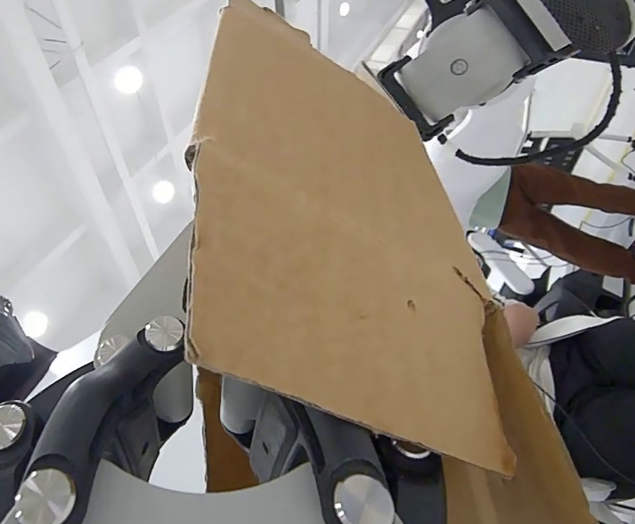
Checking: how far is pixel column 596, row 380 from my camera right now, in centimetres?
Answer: 101
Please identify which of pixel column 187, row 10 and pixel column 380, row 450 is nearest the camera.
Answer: pixel column 380, row 450
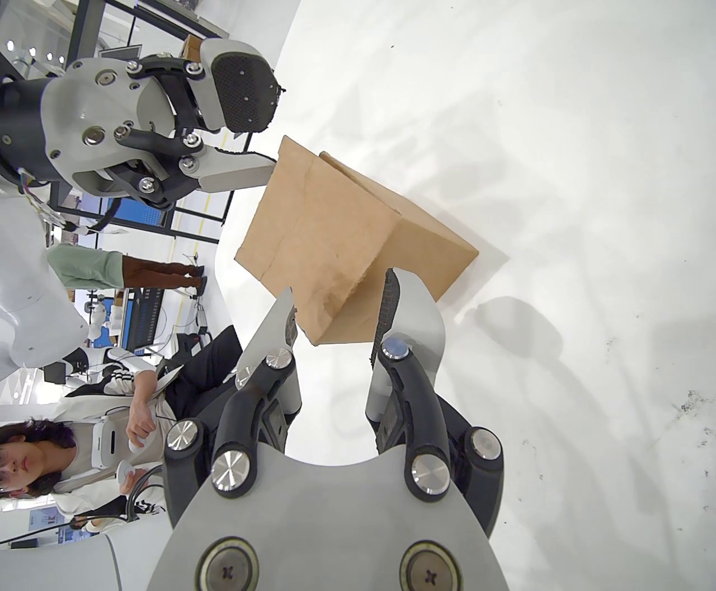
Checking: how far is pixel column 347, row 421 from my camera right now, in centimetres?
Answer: 23
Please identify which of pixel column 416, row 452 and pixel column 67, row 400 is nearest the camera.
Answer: pixel column 416, row 452
